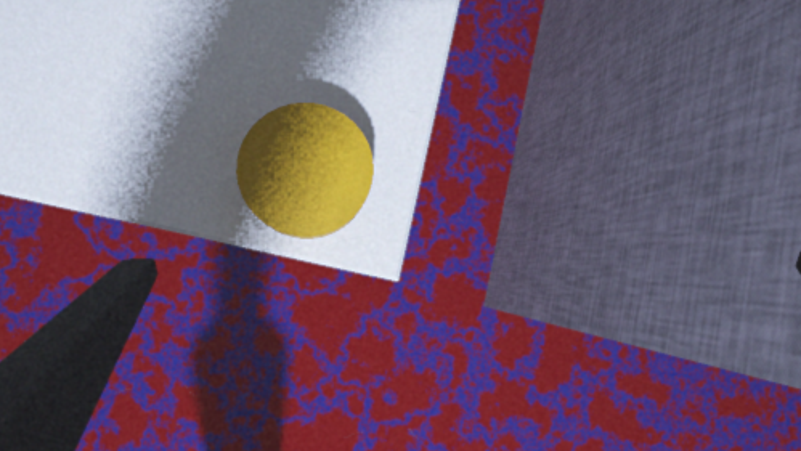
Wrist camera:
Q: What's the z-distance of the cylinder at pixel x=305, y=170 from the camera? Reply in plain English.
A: 27.6 cm or so.
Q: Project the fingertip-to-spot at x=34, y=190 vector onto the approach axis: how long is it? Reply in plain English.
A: 17.4 cm more.
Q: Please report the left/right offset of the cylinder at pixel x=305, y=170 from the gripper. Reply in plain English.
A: 5.5 cm to the left to line up with the cylinder at pixel x=305, y=170.
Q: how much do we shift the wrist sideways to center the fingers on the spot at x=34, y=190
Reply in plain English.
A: 18.2 cm to the left to line up with the spot at x=34, y=190.
